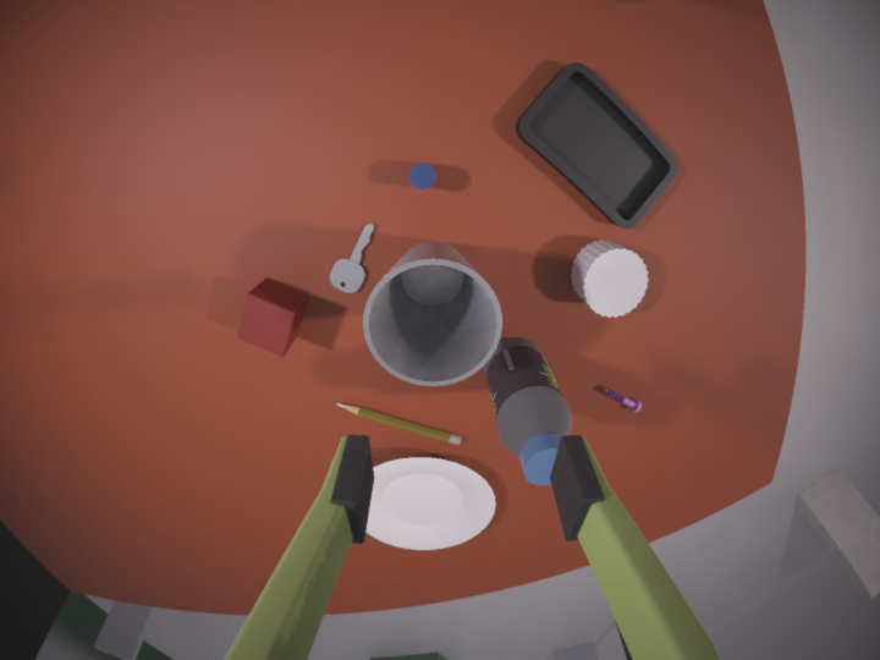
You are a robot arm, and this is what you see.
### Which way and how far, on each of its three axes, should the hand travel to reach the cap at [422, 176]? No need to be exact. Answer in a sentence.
The arm brings its fingertips to the cap at [422, 176] by translating the gripper 2 centimeters left, 8 centimeters up and 16 centimeters forward.

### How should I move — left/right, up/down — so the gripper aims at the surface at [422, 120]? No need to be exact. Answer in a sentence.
To line the gripper up with the surface at [422, 120], it should move 2 centimeters left and 11 centimeters up.

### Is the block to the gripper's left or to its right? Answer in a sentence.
For alignment with the block, the direction of travel is left.

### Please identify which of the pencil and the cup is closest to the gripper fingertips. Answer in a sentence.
Among the pencil and the cup, the end effector's fingertips are closer to the cup.

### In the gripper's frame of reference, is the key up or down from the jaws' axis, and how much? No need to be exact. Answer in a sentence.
Measured in the wrist cam image, the key's vertical distance from the end effector's aim line is 1 centimeter up.

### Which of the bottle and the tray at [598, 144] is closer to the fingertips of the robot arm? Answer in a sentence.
Given the bottle and the tray, the closer one to the gripper is the bottle.

